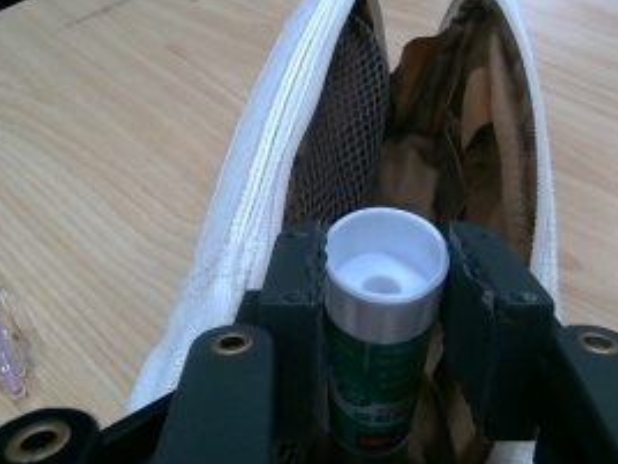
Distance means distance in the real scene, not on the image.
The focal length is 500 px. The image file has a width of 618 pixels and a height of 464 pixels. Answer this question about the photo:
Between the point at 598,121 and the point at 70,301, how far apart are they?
0.29 metres

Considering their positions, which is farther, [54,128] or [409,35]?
[409,35]

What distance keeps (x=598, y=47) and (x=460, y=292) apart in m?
0.31

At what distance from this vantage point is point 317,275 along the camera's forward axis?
0.08 m

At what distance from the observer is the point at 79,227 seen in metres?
0.26

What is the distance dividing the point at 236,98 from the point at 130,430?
0.28 m

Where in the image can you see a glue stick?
(379,268)

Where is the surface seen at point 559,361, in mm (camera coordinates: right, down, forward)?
(34, 17, 65)

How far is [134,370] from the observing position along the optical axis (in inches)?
8.29

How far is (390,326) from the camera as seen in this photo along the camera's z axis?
0.09 metres

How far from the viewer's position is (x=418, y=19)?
357mm

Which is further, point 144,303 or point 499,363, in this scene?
point 144,303

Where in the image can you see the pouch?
(252,201)

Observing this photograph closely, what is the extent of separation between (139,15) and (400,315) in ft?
1.28

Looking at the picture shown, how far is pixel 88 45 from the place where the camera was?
377 mm

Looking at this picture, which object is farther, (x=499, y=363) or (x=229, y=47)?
(x=229, y=47)

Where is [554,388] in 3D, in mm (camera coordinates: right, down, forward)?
(34, 22, 67)

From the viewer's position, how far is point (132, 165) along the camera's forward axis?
28.9 centimetres

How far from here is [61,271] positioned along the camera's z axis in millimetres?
247
